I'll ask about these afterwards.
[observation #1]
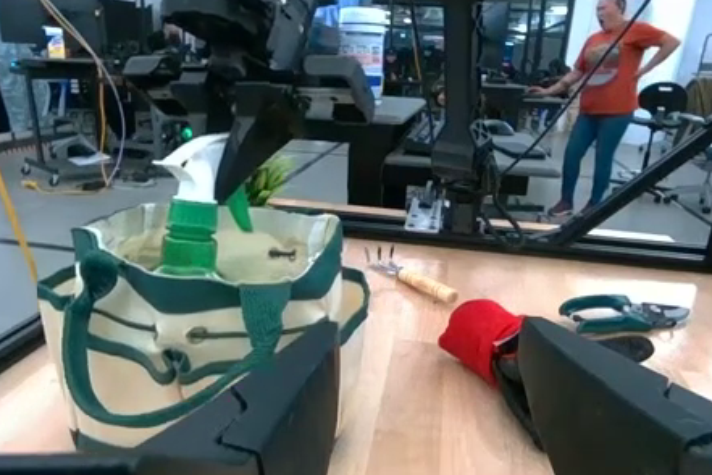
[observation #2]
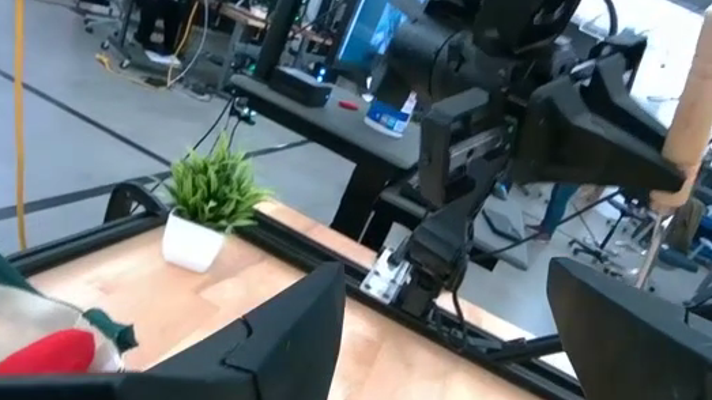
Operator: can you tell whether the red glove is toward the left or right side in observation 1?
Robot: Right.
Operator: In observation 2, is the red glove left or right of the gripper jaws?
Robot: Left.
